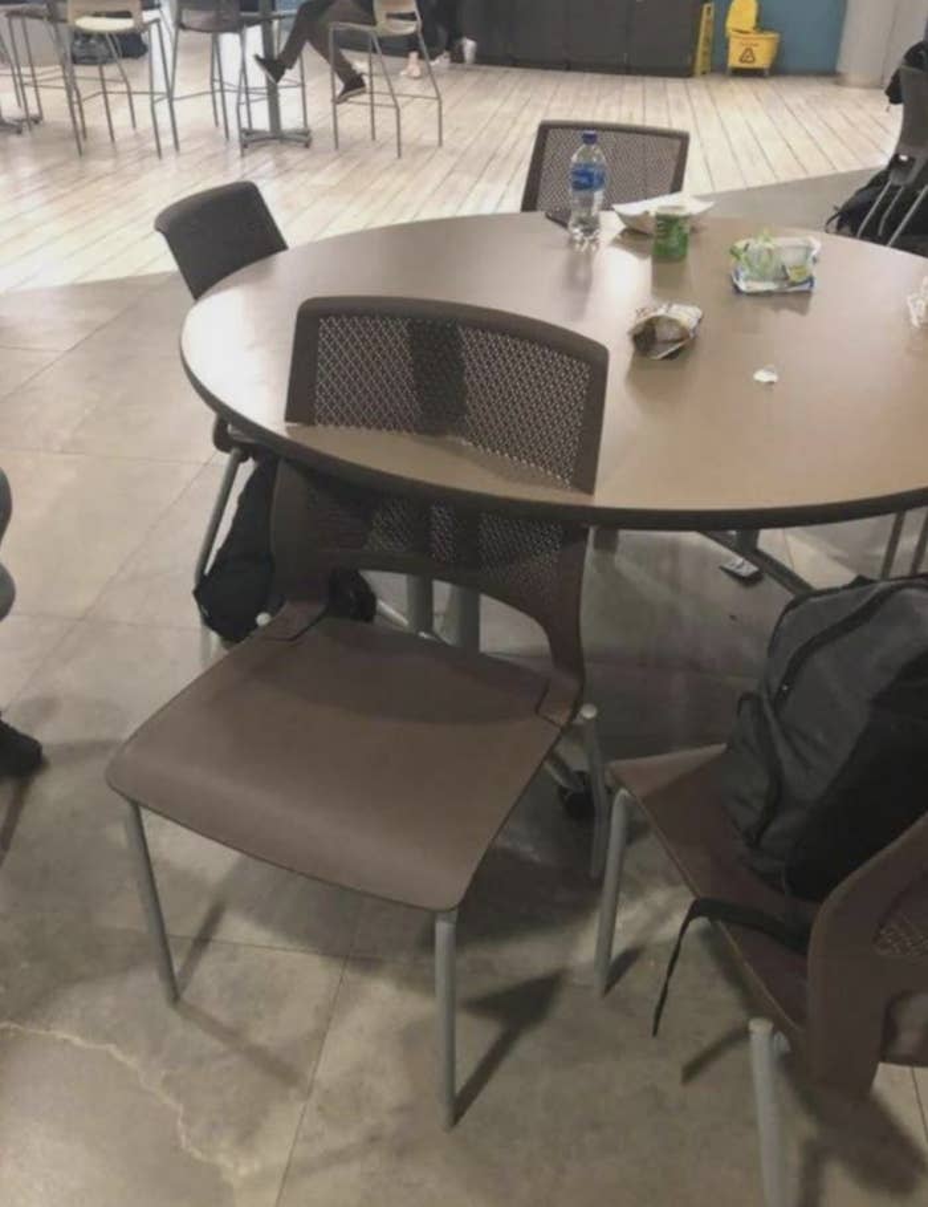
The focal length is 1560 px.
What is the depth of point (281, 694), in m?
1.909
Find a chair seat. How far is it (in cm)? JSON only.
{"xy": [346, 758], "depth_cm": 181.7}
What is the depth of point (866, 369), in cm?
202.2
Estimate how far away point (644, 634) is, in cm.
271.0
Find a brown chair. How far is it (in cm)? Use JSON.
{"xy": [387, 697], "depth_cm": 191.4}
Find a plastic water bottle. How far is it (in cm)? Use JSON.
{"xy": [586, 189], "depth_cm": 253.9}
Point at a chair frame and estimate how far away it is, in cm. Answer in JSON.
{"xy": [464, 577], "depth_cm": 195.7}
